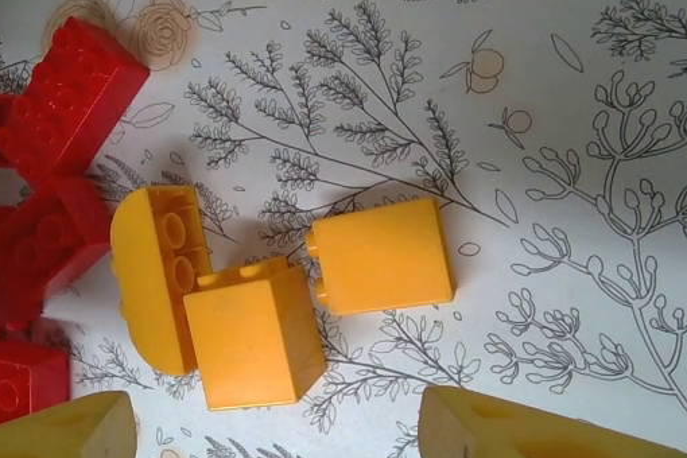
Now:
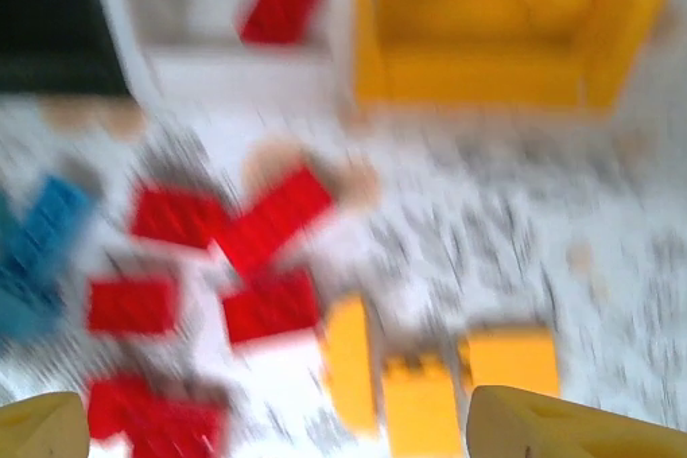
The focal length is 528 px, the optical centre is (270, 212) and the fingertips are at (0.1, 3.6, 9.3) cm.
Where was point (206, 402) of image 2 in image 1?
[44, 345]
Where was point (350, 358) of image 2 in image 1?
[142, 277]
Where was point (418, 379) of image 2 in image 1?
[231, 294]
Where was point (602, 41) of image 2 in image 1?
out of view
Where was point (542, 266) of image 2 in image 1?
[428, 98]
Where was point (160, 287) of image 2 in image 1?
out of view
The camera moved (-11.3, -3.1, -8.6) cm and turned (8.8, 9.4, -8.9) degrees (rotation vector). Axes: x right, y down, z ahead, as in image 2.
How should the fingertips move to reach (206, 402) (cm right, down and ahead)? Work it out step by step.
In image 1: (44, 345)
Lens distortion: small
With the camera's turn undone = (44, 345) rotated by (-8.8, -9.4, 8.9) degrees = (-111, 403)
Shift in x = -111 - 206 = -317 px
Pixels from centre = -111 - 270 = -381 px
Depth = (focal length * move right - pixels from centre * move ahead) / shift = (528 * (-11.3) - (-381) * (-8.6)) / (-317) = (-5966.4 - 3276.6) / (-317) = -9243 / (-317) = 29.2 cm
Right of the camera = (x - centre x) * depth / focal length = (206 - 270) * 29.2 / 528 = -3.5 cm
Down from the camera = (y - centre y) * depth / focal length = (402 - 212) * 29.2 / 528 = 10.5 cm
Offset = (right, down, depth) - fingertips = (-3.5, 10.5, 29.2) - (0.1, 3.6, 9.3) = (-3.6, 6.9, 19.9) cm
Between the fingers? no
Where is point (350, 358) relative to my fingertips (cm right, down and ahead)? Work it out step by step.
In image 1: (142, 277)
Lens distortion: small
With the camera's turn undone = (142, 277) rotated by (-8.8, -9.4, 8.9) degrees = (24, 338)
Shift in x = 24 - 350 = -326 px
Pixels from centre = 24 - 270 = -246 px
Depth = (focal length * move right - pixels from centre * move ahead) / shift = (528 * (-11.3) - (-246) * (-8.6)) / (-326) = (-5966.4 - 2115.6) / (-326) = -8082 / (-326) = 24.8 cm
Right of the camera = (x - centre x) * depth / focal length = (350 - 270) * 24.8 / 528 = 3.8 cm
Down from the camera = (y - centre y) * depth / focal length = (358 - 212) * 24.8 / 528 = 6.9 cm
Offset = (right, down, depth) - fingertips = (3.8, 6.9, 24.8) - (0.1, 3.6, 9.3) = (3.7, 3.3, 15.5) cm
Between the fingers? no
